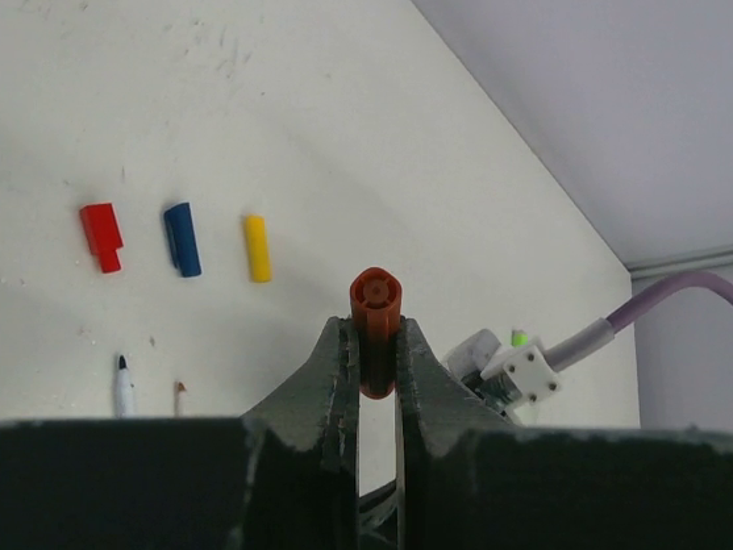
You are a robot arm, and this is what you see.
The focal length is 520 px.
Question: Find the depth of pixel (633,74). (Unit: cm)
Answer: about 59.7 centimetres

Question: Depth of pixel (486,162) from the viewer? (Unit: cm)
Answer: about 59.8 centimetres

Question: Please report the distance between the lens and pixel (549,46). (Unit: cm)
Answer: about 58.5 centimetres

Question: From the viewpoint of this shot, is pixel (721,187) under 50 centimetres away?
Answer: no

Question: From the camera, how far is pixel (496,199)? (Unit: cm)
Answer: about 60.0 centimetres

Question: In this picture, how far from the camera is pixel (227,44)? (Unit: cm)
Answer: about 34.7 centimetres

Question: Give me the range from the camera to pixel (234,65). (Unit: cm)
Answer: about 34.8 centimetres

